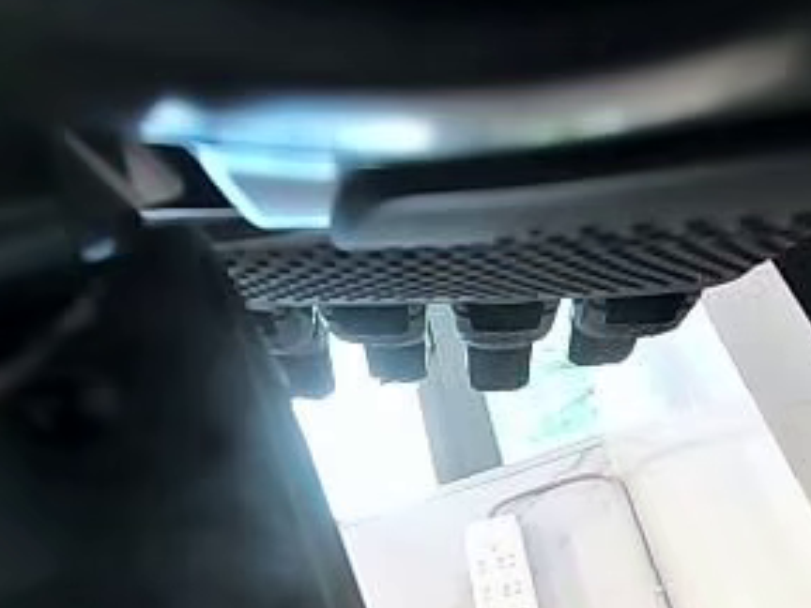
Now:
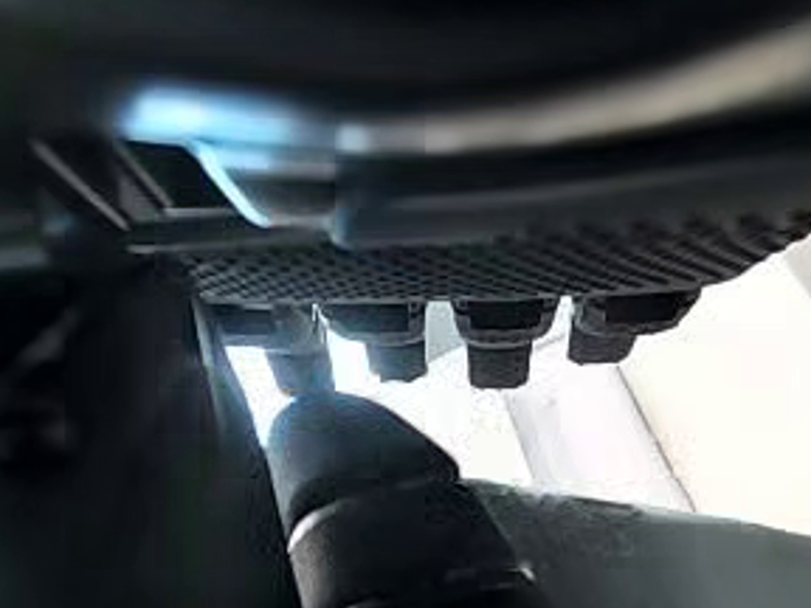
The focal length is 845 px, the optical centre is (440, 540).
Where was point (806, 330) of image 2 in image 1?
out of view
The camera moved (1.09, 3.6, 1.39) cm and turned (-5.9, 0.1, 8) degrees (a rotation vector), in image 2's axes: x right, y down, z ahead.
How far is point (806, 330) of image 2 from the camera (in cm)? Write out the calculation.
Same point in image 1: out of view, so can't triangulate
Depth by eye ≈ 34.7 cm
